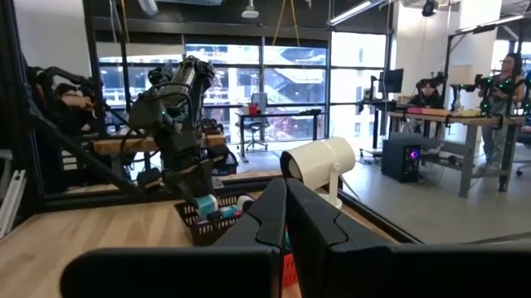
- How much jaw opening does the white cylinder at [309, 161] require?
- Measured across, the white cylinder at [309, 161] comes to 0.10 metres.
